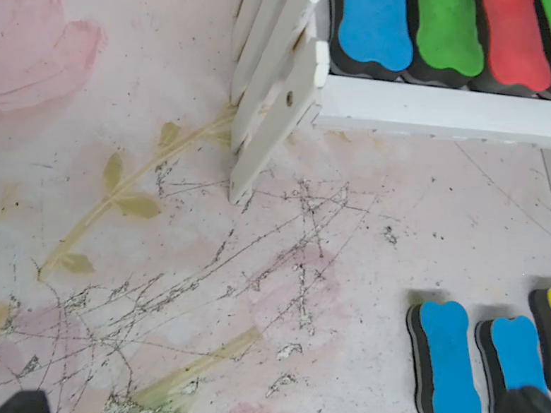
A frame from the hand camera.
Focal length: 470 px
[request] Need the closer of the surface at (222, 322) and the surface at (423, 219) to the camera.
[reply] The surface at (222, 322).
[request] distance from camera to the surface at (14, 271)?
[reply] 29.1 centimeters.
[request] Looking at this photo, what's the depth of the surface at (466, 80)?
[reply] 22.8 centimeters.
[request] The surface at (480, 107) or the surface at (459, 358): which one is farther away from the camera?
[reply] The surface at (459, 358).
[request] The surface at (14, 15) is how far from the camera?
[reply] 32.8 centimeters.
